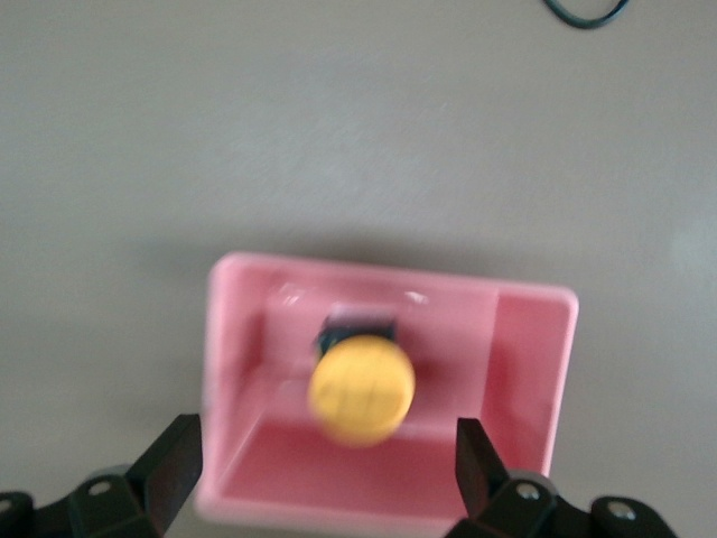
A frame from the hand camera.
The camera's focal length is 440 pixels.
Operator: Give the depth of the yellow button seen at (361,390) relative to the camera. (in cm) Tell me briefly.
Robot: Close to 16.3 cm.
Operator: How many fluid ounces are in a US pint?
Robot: There are 16 US fluid ounces in a US pint.
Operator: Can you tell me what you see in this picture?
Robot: A pink rectangular tray holding a round yellow object and something dark sits on a plain grey surface, with two black gripper fingers at the bottom edge.
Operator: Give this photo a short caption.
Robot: Yellow round object in a pink tray
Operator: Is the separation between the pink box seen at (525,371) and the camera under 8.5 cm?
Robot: no
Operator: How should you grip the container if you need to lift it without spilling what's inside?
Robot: Grip it firmly by the rim and keep it level as you lift.
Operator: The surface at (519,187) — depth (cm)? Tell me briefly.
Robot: Approximately 23.7 cm.
